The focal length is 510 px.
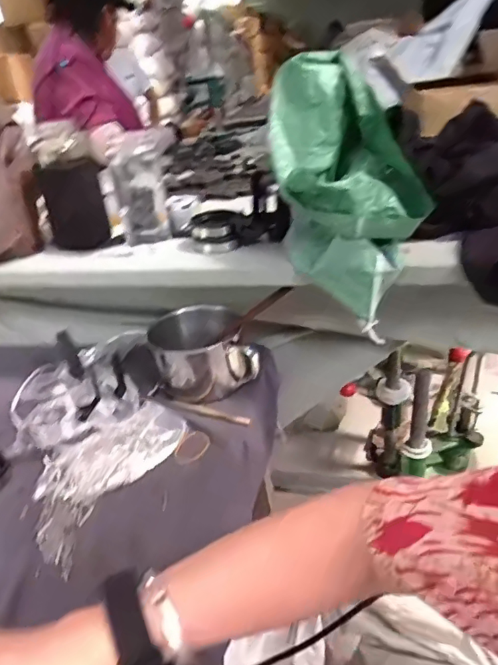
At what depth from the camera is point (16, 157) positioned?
746 millimetres

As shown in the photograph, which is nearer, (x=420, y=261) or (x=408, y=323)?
(x=420, y=261)

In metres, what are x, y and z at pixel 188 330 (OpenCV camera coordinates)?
(-0.093, -0.004, 0.790)

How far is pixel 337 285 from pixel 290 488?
21.66 inches

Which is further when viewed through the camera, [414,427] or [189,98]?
[189,98]

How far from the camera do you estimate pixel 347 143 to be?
1.998 feet

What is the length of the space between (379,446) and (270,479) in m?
0.389

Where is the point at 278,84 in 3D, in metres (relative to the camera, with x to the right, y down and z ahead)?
(0.034, -0.285, 0.591)

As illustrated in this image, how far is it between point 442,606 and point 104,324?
764mm

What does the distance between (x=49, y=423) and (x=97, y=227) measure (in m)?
0.299

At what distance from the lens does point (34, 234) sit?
0.804m

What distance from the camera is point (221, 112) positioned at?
1484mm

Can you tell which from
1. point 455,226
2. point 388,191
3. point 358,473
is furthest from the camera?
point 358,473

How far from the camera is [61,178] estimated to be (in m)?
0.716

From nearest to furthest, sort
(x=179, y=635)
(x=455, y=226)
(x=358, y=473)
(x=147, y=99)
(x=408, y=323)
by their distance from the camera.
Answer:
(x=179, y=635), (x=455, y=226), (x=408, y=323), (x=358, y=473), (x=147, y=99)

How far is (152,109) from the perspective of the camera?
2256mm

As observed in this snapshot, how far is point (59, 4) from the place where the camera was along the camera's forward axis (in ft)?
4.545

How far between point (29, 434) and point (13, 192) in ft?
1.131

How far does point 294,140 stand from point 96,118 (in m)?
0.979

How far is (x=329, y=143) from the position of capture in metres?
0.587

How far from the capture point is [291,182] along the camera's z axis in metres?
0.563

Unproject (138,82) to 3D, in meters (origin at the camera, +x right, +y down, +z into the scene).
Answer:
(-0.439, -0.992, 2.042)

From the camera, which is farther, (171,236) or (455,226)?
(171,236)
